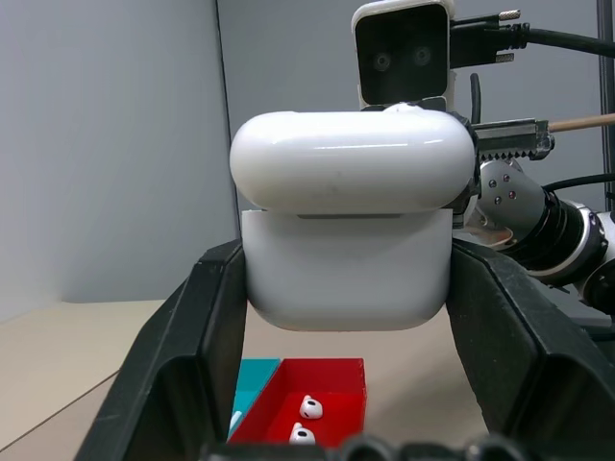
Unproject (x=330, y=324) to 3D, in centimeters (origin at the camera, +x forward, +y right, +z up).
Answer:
(8.9, 0.5, -2.2)

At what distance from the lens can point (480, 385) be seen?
0.241ft

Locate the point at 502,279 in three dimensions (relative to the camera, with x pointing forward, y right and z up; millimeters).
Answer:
(71, 37, -9)

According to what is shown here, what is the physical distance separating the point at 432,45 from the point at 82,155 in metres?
0.896

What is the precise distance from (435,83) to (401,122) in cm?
11.8

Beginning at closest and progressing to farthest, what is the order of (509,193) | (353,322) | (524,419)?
1. (524,419)
2. (353,322)
3. (509,193)

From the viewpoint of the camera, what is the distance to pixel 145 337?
64 mm

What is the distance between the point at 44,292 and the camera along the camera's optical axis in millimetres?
752

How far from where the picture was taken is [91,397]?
37.9 centimetres

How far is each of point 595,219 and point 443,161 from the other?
26.8cm

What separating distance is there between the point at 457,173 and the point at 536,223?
228 millimetres

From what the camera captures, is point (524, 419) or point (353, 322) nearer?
point (524, 419)

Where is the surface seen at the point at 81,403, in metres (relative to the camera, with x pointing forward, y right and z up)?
(0.366, -0.221, -0.169)

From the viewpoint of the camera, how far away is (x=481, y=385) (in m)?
0.073

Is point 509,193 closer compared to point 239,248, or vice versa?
point 239,248

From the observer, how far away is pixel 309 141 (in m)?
0.073

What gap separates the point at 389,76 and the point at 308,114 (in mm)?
116

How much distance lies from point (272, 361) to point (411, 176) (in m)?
0.302

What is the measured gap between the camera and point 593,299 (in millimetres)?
272

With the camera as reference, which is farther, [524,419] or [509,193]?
[509,193]

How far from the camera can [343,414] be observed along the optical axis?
29.7cm

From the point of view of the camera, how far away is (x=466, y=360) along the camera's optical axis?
0.265ft

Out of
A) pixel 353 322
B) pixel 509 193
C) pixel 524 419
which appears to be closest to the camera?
pixel 524 419
